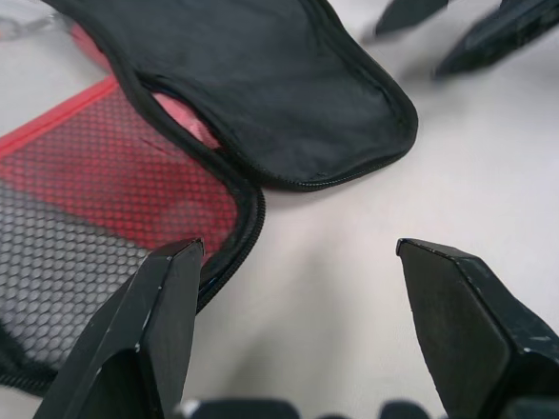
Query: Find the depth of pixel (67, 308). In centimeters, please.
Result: About 11.1 cm
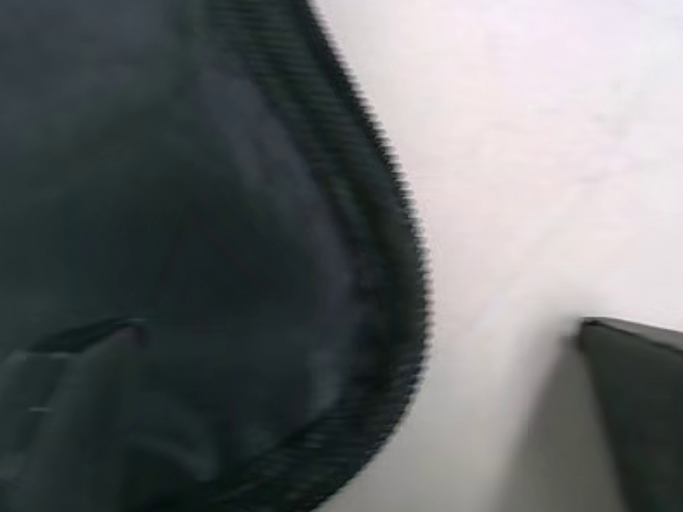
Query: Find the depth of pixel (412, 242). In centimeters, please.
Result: About 11.0 cm
